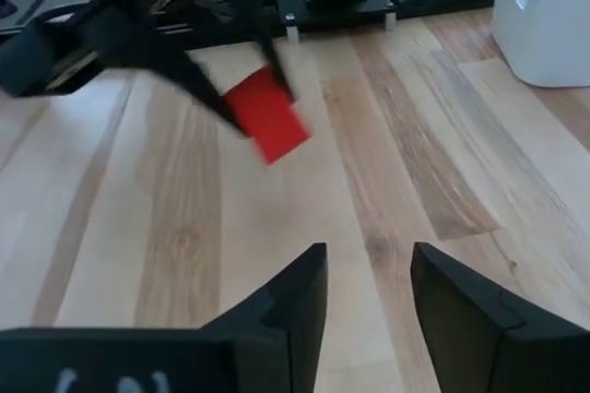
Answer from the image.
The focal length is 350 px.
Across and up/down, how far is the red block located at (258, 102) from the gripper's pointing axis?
left by 5.3 cm / up by 3.7 cm
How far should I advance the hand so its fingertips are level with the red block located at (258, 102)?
~10.5 cm
